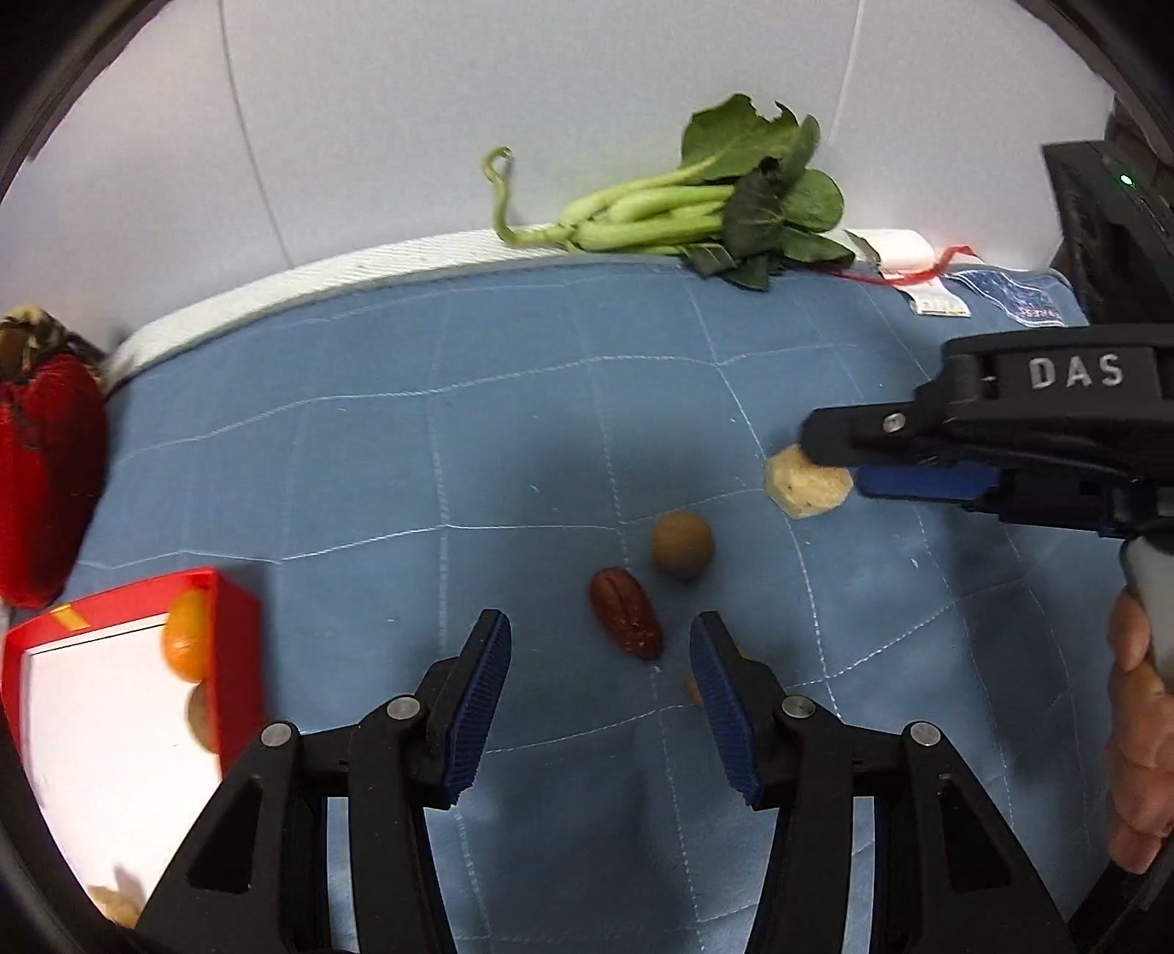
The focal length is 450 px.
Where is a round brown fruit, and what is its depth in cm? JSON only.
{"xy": [682, 538], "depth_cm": 14.0}
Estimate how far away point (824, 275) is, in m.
0.242
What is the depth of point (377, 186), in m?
0.208
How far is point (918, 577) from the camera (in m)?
0.147
